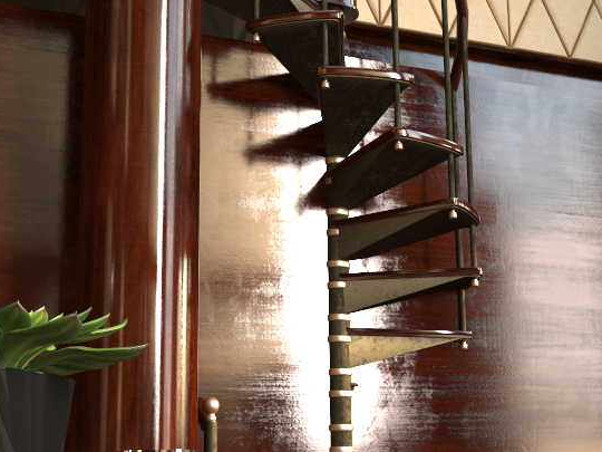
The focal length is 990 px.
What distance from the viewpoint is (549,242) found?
3357mm

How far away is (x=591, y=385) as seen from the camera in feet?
10.8

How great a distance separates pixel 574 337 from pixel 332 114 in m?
1.15

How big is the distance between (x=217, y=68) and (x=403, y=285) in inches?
34.4

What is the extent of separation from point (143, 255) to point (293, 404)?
73 centimetres

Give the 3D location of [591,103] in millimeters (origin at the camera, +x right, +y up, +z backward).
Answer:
(1060, 450, -3558)

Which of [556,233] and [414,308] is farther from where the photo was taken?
[556,233]

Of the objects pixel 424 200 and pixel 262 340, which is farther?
pixel 424 200

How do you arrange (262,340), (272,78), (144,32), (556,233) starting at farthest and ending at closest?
(556,233), (272,78), (262,340), (144,32)

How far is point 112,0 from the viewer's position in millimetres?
2673

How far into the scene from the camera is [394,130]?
9.05ft

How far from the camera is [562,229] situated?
339cm

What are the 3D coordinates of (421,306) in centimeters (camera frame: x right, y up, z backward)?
(39, -26, -314)

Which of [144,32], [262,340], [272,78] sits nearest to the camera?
[144,32]

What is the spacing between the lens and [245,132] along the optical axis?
3.09m

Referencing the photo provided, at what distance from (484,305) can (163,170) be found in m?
1.22

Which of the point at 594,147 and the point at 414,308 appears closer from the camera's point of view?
the point at 414,308

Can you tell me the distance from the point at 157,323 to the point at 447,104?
42.9 inches

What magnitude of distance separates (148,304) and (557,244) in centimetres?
155

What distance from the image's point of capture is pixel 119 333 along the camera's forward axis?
2445 millimetres

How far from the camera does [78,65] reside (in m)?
2.97

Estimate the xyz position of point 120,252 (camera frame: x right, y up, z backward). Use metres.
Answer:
(-0.44, -0.07, -2.50)

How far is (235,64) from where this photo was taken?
3.13 meters
